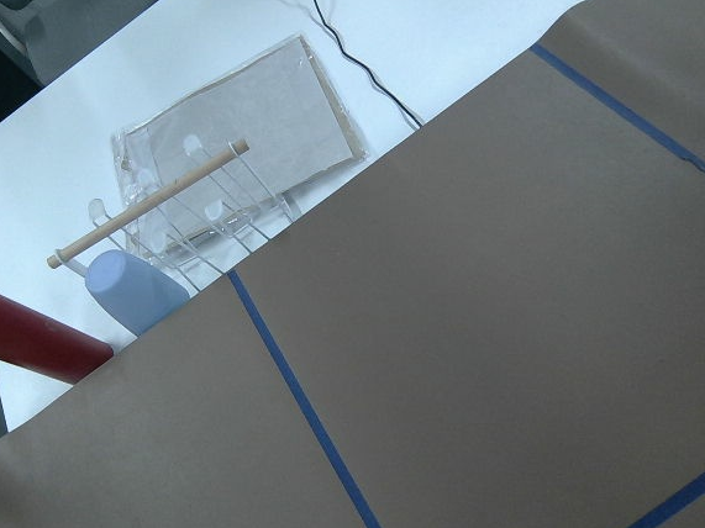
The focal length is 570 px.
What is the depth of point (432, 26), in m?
0.81
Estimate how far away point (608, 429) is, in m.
0.44
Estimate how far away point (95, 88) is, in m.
1.01
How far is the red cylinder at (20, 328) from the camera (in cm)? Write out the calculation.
Real size ≈ 5.9 cm
Edges: (9, 361), (28, 308)
Apparent size = sqrt((28 - 9)^2 + (361 - 308)^2) = 56 px
Depth = focal length * real size / apparent size = 570 * 5.9 / 56 = 60.1 cm
